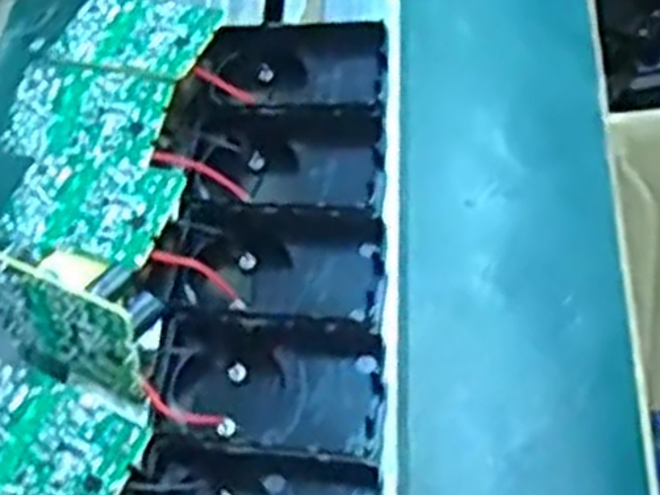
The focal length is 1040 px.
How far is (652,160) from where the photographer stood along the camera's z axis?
0.502m

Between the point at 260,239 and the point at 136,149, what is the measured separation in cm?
5.5

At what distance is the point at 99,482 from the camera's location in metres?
0.294

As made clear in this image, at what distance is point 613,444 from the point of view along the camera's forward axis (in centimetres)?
39.1

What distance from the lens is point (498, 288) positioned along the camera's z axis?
0.421 metres

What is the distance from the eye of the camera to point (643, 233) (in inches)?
21.21

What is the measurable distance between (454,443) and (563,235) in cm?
10.1

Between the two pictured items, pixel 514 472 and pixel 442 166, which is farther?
pixel 442 166

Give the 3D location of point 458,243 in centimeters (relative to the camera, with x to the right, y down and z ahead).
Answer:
(5.3, -0.2, 43.4)

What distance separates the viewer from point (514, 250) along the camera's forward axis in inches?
16.91

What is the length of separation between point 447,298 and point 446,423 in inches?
2.08

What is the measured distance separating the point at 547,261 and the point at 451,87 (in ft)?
0.319

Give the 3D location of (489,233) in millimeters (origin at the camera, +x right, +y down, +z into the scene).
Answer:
(66, -6, 434)

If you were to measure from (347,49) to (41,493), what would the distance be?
8.01 inches

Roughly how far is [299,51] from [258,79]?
0.065ft

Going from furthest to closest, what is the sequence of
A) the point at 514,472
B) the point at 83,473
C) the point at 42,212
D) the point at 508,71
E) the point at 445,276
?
the point at 508,71, the point at 445,276, the point at 514,472, the point at 42,212, the point at 83,473

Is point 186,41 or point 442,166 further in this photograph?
point 442,166

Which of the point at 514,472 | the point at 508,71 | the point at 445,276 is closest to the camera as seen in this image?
the point at 514,472

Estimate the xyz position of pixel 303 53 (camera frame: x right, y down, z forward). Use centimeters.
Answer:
(-1.1, -7.7, 40.7)

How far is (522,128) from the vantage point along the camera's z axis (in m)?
0.461

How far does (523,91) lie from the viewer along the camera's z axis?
0.473 m

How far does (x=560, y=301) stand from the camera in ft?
1.366
